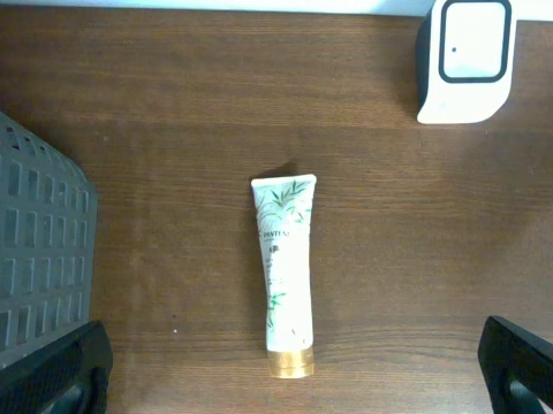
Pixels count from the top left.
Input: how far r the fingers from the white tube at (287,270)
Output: I estimate 29.6 cm.
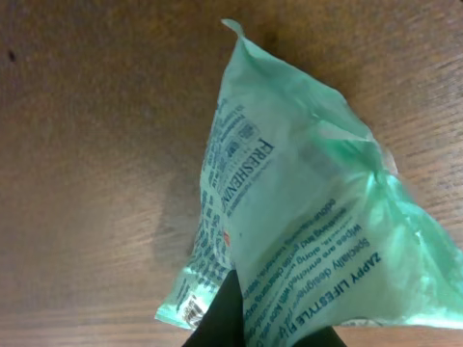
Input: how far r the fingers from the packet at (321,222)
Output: I estimate 4.0 cm.
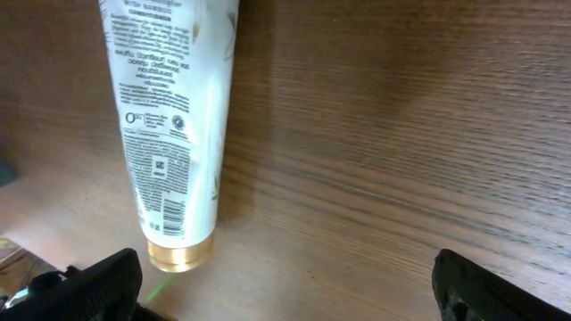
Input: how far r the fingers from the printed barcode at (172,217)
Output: I estimate 10.3 cm.
